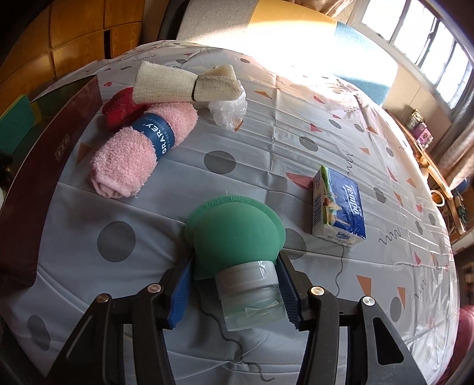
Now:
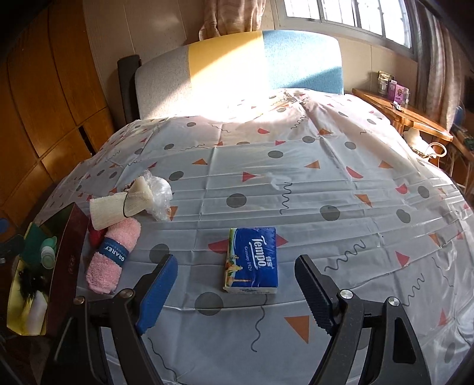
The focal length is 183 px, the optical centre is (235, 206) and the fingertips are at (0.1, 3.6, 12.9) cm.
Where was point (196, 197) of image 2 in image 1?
[265, 121]
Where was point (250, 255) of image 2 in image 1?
[346, 199]
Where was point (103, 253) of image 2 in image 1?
[140, 131]
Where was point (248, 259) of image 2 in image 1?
[345, 202]
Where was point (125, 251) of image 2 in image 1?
[172, 141]
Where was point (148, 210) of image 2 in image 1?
[214, 106]
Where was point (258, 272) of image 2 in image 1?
[354, 219]
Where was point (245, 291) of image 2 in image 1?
[338, 235]
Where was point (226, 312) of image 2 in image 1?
[310, 257]
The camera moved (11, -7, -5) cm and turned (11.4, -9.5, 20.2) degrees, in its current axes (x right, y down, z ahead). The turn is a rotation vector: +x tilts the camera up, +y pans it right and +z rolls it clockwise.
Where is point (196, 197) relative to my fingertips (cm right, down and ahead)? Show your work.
Same point in image 1: (265, 121)
Lens distortion: small
Without the rotation = (265, 121) rotated by (-11.4, 9.5, -20.2) degrees = (269, 150)
Parallax in x = 269 − 196 = 73 px
Pixels from centre = 269 − 235 = 34 px
Depth = (focal length × move right − pixels from centre × move ahead) ÷ parallax = (183 × 11 − 34 × (-5)) ÷ 73 = (2013 − (-170)) ÷ 73 = 2183 ÷ 73 = 29.9 cm
Right of the camera ≈ -6.6 cm
Down from the camera ≈ -1.5 cm
Offset = (right, down, depth) − fingertips = (-6.6, -1.5, 29.9) − (0.1, 3.6, 12.9) = (-6.7, -5.1, 17.0) cm
Between the fingers? no
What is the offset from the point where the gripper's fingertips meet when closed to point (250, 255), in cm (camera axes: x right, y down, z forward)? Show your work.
Same point in image 1: (346, 199)
Lens distortion: too large to triangulate
Estimated depth ≈ 18.5 cm
Right of the camera ≈ 1.6 cm
Down from the camera ≈ 5.1 cm
Offset = (right, down, depth) − fingertips = (1.6, 5.1, 18.5) − (0.1, 3.6, 12.9) = (1.5, 1.5, 5.6) cm
Between the fingers? no
